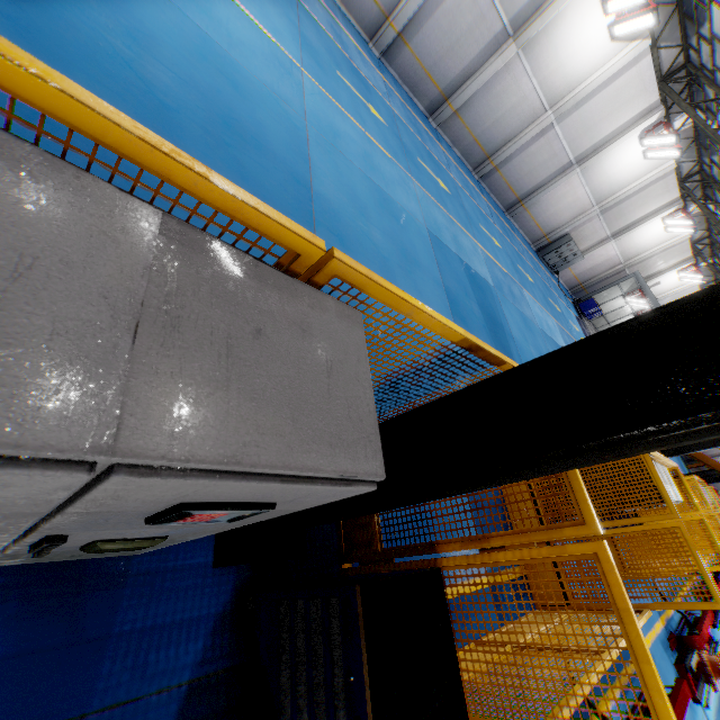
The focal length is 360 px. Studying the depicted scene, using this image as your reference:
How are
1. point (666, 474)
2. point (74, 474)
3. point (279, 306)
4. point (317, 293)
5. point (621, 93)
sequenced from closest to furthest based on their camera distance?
point (74, 474)
point (279, 306)
point (317, 293)
point (666, 474)
point (621, 93)

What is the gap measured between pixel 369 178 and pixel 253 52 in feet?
10.0

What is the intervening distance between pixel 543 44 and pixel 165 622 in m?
20.8

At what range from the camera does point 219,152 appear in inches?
183

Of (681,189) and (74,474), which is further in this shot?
(681,189)

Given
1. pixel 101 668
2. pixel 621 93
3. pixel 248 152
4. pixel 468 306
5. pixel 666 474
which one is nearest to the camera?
pixel 101 668

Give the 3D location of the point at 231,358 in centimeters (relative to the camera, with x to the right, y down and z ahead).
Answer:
(-30, 0, 83)

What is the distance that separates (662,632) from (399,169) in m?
14.4

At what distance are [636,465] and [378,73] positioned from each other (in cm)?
1469

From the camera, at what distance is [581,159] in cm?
1925

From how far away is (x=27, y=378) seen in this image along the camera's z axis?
0.55m

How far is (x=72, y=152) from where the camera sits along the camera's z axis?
3184 millimetres

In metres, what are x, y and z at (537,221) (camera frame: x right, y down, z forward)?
(11.18, -8.77, 22.72)

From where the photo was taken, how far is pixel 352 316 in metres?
1.26

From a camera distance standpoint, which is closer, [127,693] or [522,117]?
[127,693]

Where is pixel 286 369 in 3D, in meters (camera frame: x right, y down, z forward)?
(-0.19, 0.02, 0.94)

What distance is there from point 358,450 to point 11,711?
2.34 metres

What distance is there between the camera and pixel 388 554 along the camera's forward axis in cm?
304

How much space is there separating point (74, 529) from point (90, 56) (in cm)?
501

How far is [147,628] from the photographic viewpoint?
87.5 inches

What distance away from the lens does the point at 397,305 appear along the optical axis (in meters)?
1.52

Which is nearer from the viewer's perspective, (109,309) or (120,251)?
(109,309)

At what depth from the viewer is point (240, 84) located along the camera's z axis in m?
5.73
